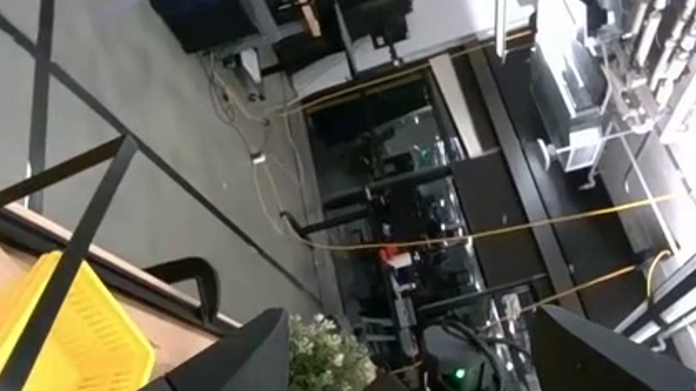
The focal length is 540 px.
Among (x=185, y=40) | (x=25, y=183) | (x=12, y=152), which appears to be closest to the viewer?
(x=25, y=183)

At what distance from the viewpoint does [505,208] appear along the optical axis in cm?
480.6

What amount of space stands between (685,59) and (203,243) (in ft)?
10.284

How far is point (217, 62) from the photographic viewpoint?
13.129 feet

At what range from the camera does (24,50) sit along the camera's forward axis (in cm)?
201.0

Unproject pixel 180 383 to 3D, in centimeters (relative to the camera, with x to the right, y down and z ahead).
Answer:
(-2.2, 2.5, 7.0)

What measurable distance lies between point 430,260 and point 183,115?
2386 mm

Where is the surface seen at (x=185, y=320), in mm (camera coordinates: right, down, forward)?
(-220, 170, 727)

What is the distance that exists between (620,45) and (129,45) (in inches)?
131.81

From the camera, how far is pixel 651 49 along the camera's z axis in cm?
362.7

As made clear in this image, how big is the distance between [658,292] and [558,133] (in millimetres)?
1997

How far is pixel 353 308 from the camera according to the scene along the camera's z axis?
4.672 metres

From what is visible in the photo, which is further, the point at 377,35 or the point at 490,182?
the point at 490,182

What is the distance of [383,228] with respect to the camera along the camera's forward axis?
4.838 meters

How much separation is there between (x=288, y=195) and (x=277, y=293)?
1.204 metres

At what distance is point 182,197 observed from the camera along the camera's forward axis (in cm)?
287.9

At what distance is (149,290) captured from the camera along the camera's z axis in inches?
25.58

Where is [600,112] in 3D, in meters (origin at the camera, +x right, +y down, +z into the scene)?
(2.077, -0.681, 4.441)

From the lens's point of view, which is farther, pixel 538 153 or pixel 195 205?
pixel 538 153

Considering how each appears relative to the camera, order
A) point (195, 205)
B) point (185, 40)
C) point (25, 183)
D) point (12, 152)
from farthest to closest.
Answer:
point (185, 40)
point (195, 205)
point (12, 152)
point (25, 183)

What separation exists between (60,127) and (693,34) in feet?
11.186

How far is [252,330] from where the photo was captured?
0.301 ft
